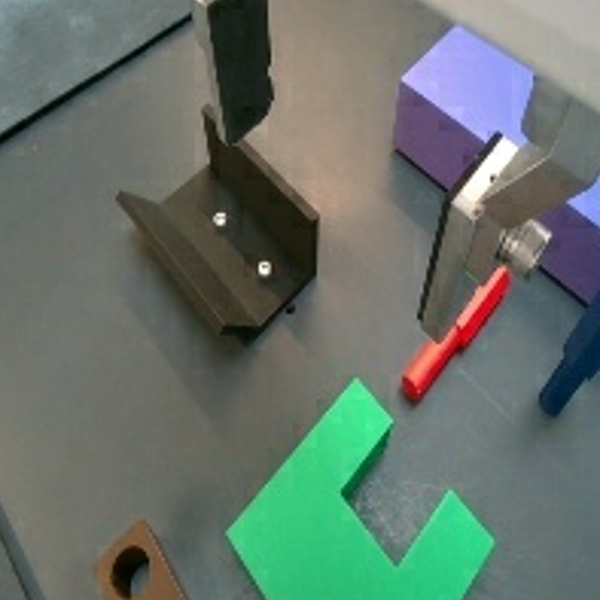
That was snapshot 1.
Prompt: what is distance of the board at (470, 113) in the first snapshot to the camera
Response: The board at (470, 113) in the first snapshot sits about 34.9 cm away.

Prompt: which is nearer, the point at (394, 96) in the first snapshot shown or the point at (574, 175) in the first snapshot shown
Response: The point at (574, 175) in the first snapshot shown, by the look of it.

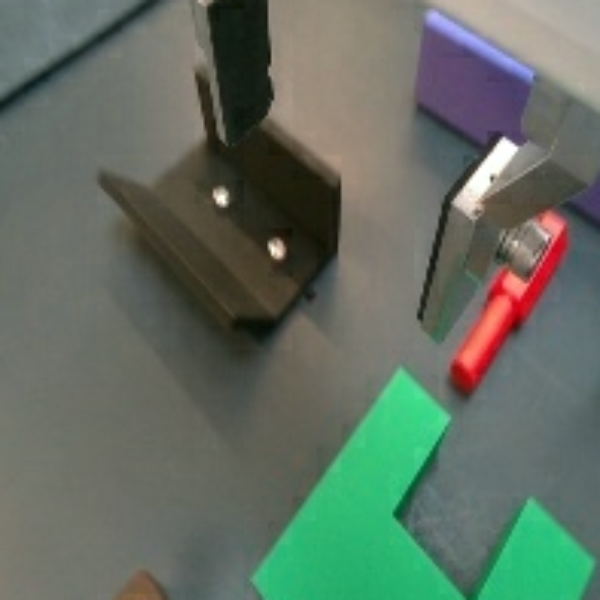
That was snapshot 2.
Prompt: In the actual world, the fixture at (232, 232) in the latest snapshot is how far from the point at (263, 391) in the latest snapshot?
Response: About 8.4 cm apart.

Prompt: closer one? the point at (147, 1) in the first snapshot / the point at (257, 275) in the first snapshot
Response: I'd say the point at (257, 275) in the first snapshot.

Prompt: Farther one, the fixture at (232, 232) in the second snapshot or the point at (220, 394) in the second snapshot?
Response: It would be the fixture at (232, 232) in the second snapshot.

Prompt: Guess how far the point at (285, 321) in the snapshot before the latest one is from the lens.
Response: 33.8 cm or so.

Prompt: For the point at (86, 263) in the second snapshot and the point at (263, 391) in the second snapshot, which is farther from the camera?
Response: The point at (86, 263) in the second snapshot sits farther back.

